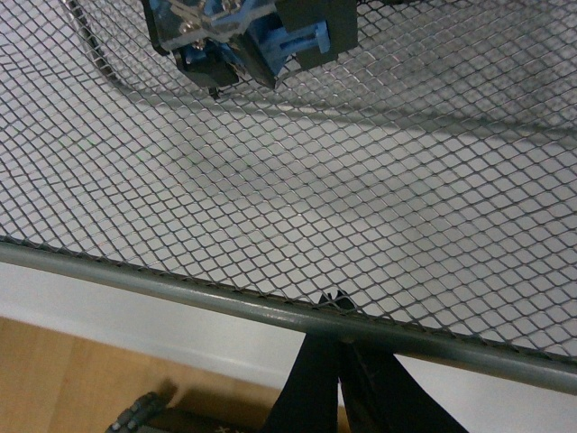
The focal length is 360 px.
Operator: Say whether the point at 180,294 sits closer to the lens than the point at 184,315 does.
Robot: yes
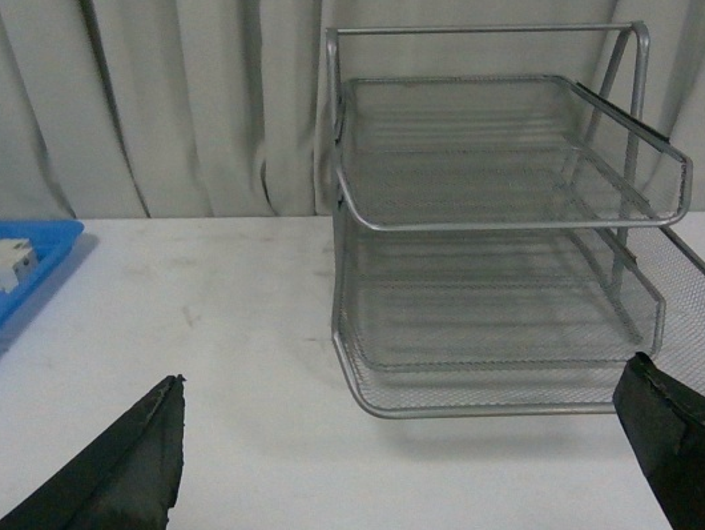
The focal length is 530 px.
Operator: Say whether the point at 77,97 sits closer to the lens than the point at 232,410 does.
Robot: no
